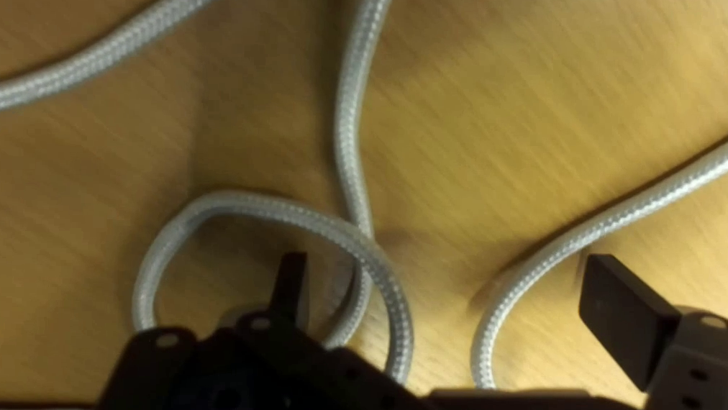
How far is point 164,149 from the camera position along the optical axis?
0.14 metres

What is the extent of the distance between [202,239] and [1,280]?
64 millimetres

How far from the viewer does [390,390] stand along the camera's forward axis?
88 mm

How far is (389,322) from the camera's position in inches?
6.30

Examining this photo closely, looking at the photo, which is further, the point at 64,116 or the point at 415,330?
the point at 415,330

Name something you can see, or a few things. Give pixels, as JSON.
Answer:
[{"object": "ropes", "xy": [349, 161]}]

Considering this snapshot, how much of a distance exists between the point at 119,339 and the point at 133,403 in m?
0.09

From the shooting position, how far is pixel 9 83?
0.13 m

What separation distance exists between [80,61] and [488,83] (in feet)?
0.33

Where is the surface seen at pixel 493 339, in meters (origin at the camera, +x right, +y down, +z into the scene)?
(0.044, 0.046, 0.182)

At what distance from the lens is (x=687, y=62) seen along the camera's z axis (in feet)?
0.45

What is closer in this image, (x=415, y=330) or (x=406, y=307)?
(x=406, y=307)

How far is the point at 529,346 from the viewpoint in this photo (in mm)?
185

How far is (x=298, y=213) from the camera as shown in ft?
0.48

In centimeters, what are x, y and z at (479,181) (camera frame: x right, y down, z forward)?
(3.3, -0.7, 15.1)

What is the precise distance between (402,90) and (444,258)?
2.18 inches

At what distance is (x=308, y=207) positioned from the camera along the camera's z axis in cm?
15.0

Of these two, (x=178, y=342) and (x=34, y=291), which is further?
(x=34, y=291)
